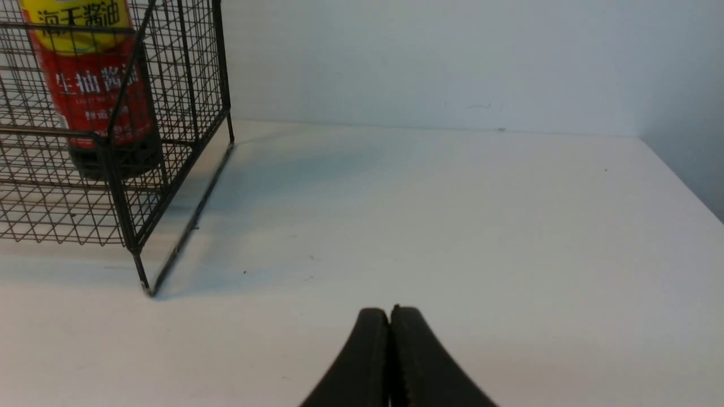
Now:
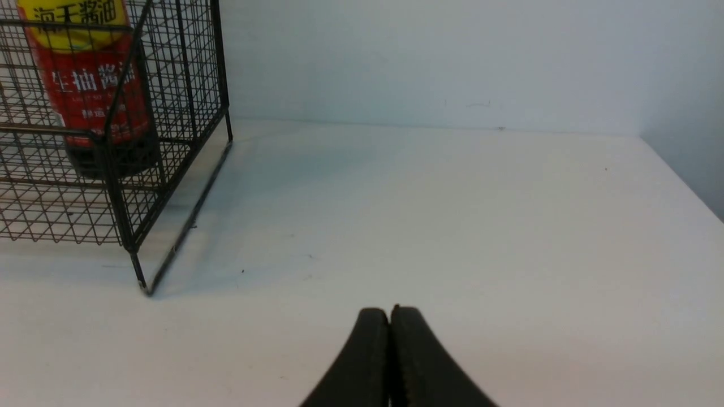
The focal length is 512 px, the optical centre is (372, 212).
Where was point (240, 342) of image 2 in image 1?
[242, 343]
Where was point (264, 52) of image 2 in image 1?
[266, 54]
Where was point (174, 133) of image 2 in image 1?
[176, 135]
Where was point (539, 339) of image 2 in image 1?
[540, 340]
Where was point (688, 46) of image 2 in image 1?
[688, 48]
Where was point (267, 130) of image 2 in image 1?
[268, 132]
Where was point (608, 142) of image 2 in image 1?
[609, 144]
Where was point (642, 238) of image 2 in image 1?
[642, 240]
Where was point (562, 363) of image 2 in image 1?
[563, 364]
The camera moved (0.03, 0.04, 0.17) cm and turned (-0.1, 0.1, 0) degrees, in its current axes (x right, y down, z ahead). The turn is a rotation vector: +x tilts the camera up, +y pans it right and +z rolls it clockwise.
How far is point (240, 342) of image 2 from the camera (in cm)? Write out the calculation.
In image 1: (242, 343)
Lens distortion: small
Without the rotation = (242, 343) rotated by (0.1, -0.1, 0) degrees = (241, 342)
Parallax in x = 241 − 240 = 1 px, too small to triangulate
Depth ≈ 32.5 cm
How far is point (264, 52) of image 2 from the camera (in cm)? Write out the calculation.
In image 1: (266, 54)
Lens distortion: small
Without the rotation = (266, 54) rotated by (0.1, -0.1, 0) degrees = (265, 53)
Parallax in x = 265 − 264 = 1 px, too small to triangulate
Depth ≈ 53.3 cm
